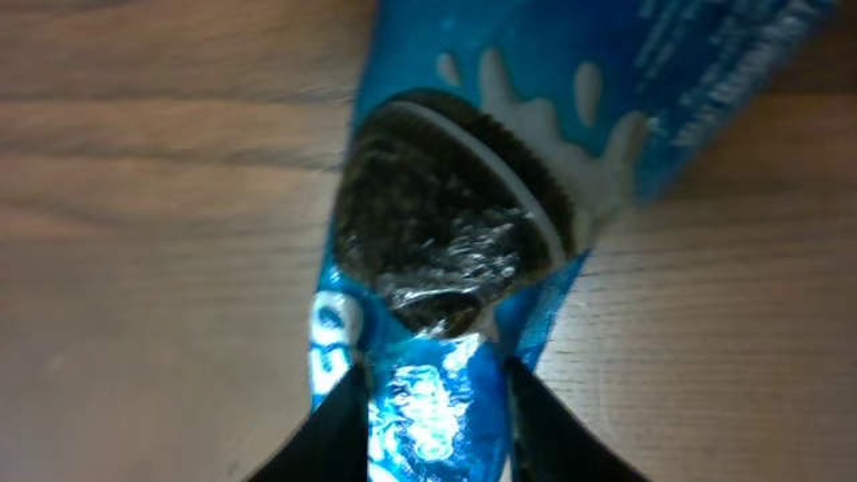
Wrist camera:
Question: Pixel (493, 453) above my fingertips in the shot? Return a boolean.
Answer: false

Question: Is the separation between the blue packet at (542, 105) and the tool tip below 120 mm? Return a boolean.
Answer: true

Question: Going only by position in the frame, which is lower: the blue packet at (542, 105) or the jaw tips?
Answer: the jaw tips

